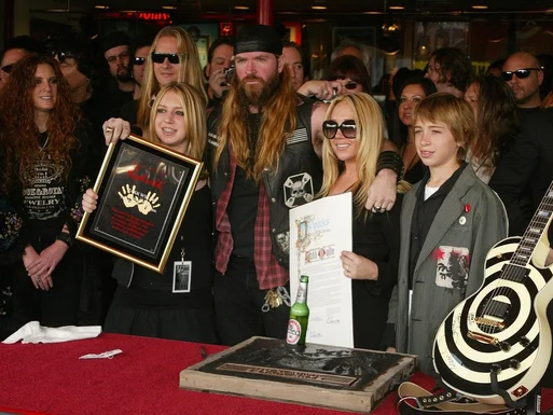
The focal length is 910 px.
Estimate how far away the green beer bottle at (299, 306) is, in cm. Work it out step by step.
Endpoints: (304, 274), (294, 345)
Actual size: about 24.7 cm
Size in pixels = sqrt((304 - 294)^2 + (345 - 274)^2) = 72 px
Distance = focal length * actual size / size in pixels = 910 * 24.7 / 72 = 312.2 cm
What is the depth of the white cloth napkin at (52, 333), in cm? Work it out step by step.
Endpoints: (14, 332), (101, 332)
Actual size: about 33.0 cm
Size in pixels = 101 - 14 = 87 px
Distance = focal length * actual size / size in pixels = 910 * 33.0 / 87 = 345.2 cm
